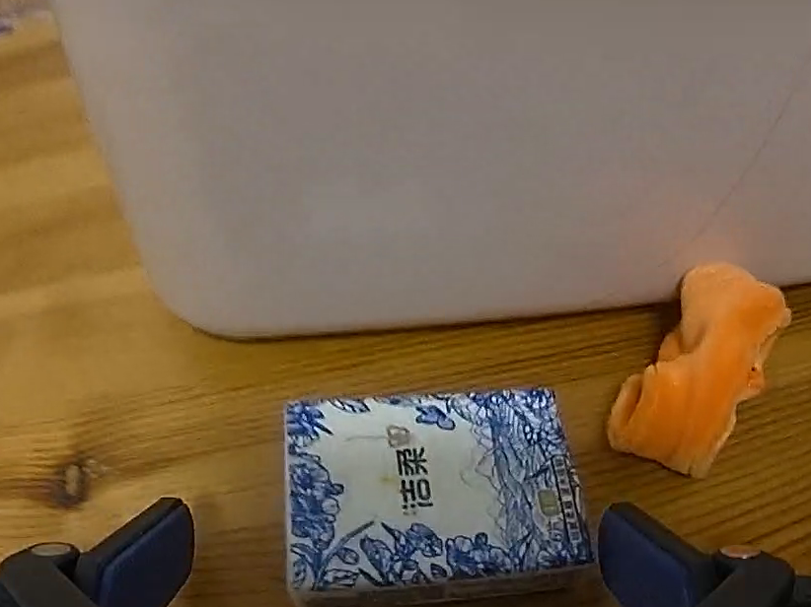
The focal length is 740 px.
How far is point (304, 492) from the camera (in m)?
0.153
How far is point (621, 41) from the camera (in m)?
0.129
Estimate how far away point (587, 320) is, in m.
0.216
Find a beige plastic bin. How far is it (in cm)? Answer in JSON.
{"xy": [400, 58], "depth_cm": 12.7}
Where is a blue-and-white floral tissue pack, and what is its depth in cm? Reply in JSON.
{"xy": [416, 499], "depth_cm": 15.3}
